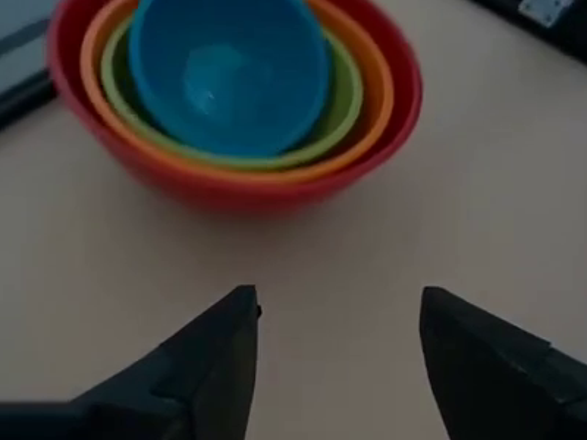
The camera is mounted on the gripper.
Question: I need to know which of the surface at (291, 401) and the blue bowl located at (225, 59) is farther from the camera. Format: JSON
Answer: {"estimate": "blue bowl located at (225, 59)"}

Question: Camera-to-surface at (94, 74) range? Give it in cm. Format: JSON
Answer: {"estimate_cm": 33.1}

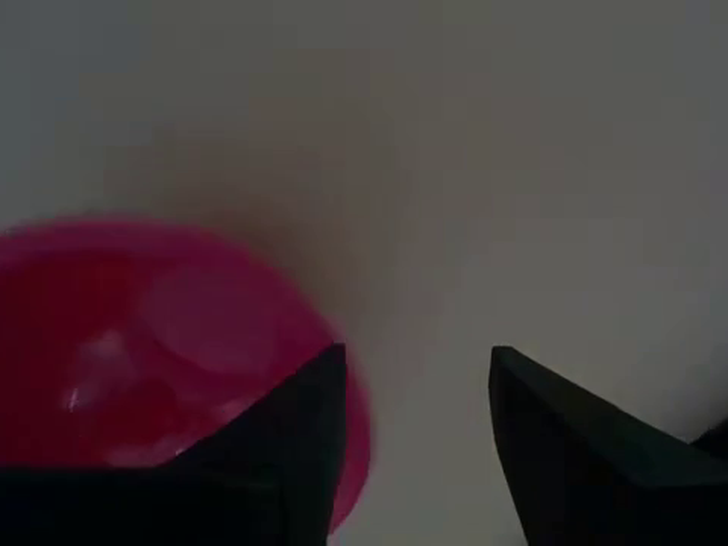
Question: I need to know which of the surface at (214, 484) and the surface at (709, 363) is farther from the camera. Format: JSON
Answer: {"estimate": "surface at (709, 363)"}

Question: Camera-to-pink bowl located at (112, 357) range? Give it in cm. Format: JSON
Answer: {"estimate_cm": 15.2}

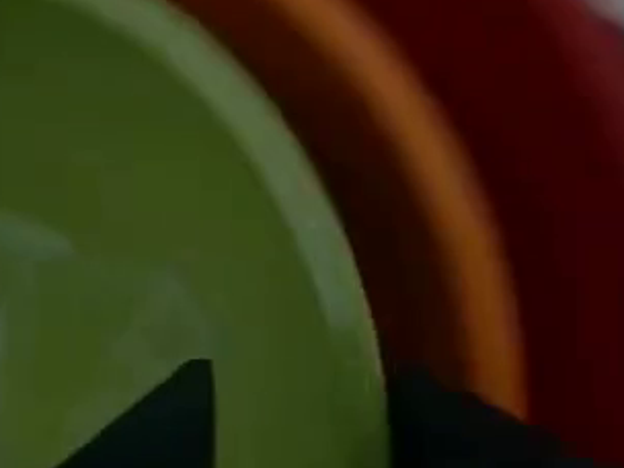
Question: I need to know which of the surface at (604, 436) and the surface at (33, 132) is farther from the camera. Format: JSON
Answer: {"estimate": "surface at (33, 132)"}

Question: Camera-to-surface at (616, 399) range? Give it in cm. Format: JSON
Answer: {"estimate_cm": 10.4}

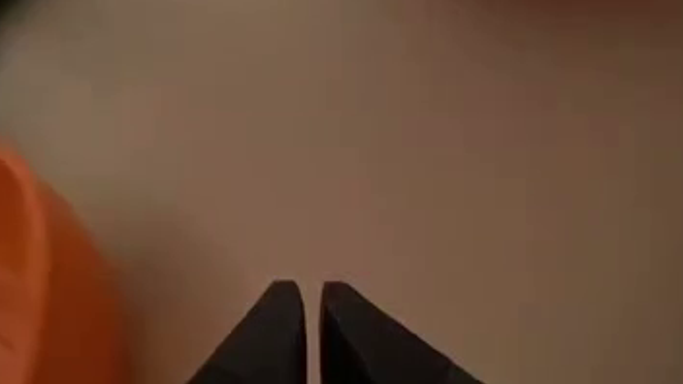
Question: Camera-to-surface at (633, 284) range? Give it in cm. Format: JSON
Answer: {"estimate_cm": 20.5}

